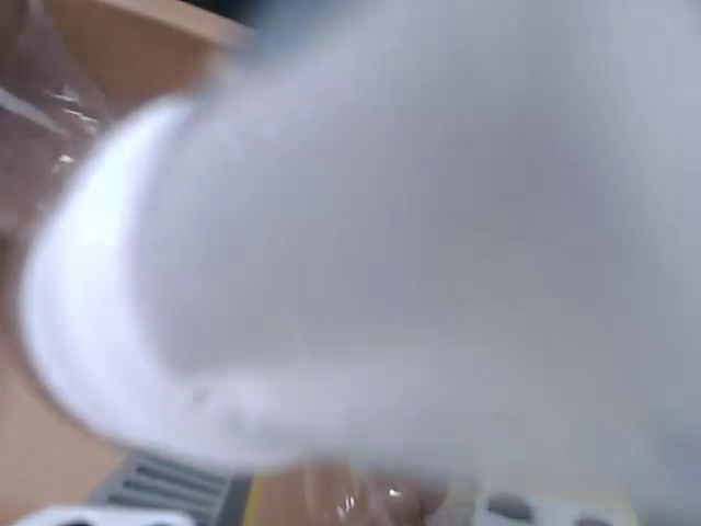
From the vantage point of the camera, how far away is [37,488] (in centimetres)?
13.2

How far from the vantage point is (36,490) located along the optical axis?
132mm

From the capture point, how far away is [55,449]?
13.3cm

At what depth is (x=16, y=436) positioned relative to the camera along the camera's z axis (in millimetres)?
132

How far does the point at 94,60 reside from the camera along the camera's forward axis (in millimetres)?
132

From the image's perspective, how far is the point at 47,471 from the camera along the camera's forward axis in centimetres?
13.3

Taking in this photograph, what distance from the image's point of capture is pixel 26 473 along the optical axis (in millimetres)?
131
